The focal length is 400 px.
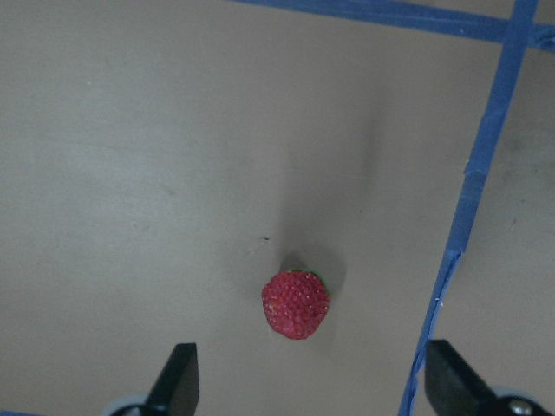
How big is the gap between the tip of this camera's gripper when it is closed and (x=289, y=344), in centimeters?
5.3

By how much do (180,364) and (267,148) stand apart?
0.100 meters

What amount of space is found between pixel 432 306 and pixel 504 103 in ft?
0.336

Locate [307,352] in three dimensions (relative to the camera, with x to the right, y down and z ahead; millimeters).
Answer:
(15, 76, 213)

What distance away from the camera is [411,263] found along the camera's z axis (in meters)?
0.199

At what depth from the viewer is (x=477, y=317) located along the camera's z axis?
0.675 feet

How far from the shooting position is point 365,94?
0.179m

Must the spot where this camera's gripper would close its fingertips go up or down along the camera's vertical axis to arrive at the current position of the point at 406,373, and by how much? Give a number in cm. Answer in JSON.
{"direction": "down", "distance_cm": 3.0}

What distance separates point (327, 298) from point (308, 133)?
0.250 feet

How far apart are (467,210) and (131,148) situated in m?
0.161

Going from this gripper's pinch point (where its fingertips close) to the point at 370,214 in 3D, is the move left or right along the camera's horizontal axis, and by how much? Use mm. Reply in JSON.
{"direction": "right", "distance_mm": 32}

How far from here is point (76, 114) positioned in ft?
0.600

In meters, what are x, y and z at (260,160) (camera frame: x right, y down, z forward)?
(-0.008, -0.022, 0.187)

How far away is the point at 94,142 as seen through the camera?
18.6cm

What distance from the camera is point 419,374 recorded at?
0.704 feet

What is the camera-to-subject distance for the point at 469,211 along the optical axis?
0.628ft

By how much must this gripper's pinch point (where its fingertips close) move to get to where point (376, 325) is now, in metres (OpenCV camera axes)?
(0.038, 0.002, 0.047)

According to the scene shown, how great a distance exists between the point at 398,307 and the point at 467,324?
3.8cm

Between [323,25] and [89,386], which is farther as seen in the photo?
[89,386]

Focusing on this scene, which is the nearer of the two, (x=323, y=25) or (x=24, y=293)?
(x=323, y=25)

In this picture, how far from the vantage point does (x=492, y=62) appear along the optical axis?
175 mm

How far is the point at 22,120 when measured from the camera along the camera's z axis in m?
0.184

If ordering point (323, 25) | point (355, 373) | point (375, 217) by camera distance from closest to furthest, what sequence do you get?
point (323, 25) → point (375, 217) → point (355, 373)

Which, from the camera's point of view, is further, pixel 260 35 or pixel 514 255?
pixel 514 255

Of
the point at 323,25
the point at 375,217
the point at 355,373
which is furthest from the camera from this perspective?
the point at 355,373

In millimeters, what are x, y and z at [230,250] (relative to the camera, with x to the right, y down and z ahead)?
(-24, 20, 198)
